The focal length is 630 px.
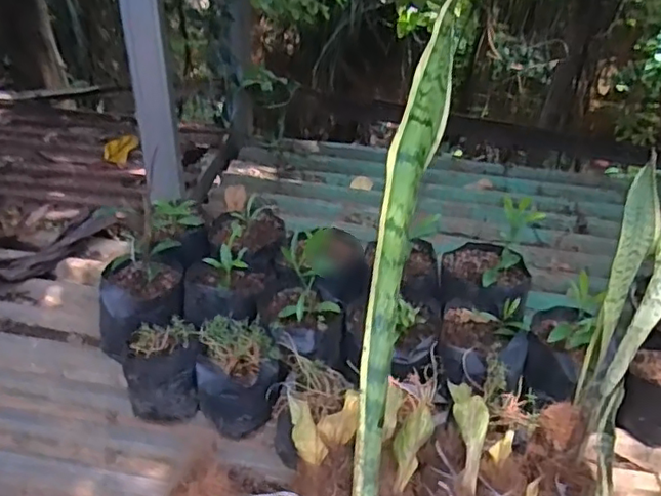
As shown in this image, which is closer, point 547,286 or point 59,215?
point 547,286

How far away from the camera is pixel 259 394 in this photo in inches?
38.98

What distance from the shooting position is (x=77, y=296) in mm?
1303

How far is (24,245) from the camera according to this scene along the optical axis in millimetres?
1408

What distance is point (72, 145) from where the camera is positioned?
183.0 centimetres

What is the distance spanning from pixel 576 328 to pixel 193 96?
1218 millimetres

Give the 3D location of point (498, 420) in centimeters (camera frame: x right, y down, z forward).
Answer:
(24.6, 25.3, 92.3)

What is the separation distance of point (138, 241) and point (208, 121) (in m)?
0.81

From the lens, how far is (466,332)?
3.457 feet

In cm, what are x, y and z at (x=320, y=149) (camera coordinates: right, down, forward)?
(-2.9, -28.5, 182.2)

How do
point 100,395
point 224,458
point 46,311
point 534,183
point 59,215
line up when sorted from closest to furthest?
point 224,458 → point 100,395 → point 46,311 → point 59,215 → point 534,183

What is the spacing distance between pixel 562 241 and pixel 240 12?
1.04m

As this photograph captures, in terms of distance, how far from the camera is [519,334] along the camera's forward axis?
1039mm

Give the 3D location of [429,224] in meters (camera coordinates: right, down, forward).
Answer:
(0.184, -0.043, 1.167)

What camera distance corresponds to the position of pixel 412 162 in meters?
0.46

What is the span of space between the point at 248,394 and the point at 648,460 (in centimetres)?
64.1

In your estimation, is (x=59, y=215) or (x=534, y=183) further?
(x=534, y=183)

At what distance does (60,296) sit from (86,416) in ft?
1.11

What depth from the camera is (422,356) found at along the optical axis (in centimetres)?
100.5

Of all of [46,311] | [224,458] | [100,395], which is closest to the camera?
[224,458]

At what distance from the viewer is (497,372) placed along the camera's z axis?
3.087ft

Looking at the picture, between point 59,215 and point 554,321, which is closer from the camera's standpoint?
point 554,321

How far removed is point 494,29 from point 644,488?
217.2cm
